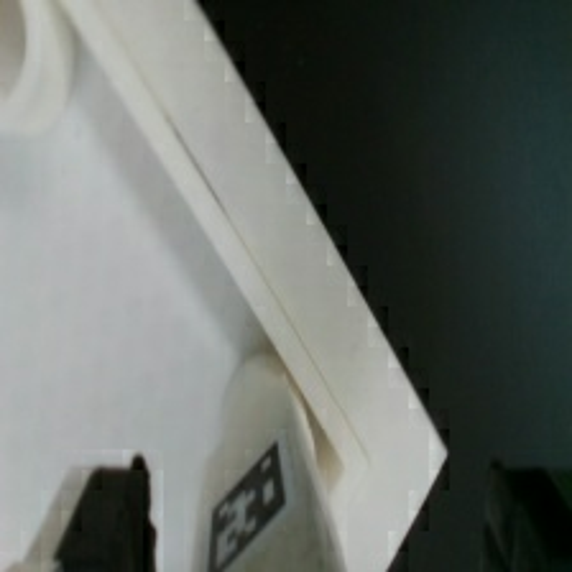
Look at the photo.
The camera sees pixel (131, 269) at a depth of 15 centimeters.
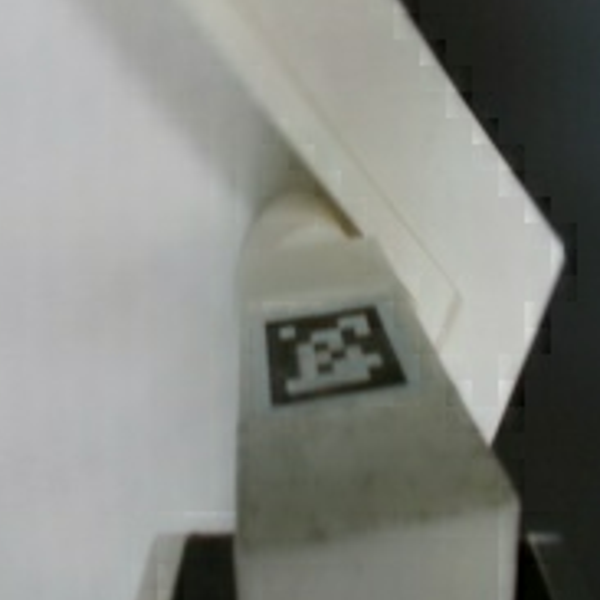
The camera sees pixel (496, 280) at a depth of 13 centimeters.
